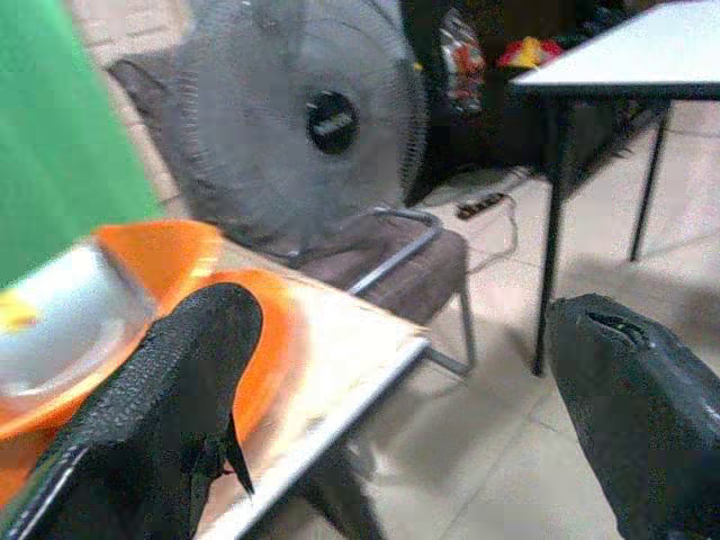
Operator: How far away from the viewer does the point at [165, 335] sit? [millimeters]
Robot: 73 mm.
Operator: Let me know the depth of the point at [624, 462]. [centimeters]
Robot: 7.4 cm.
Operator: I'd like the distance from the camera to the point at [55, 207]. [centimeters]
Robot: 39.7 cm.
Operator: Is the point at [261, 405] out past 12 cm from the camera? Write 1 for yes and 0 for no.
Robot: 1
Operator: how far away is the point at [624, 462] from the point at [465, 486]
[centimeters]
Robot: 88.6 cm.
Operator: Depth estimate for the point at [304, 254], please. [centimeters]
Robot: 90.8 cm.
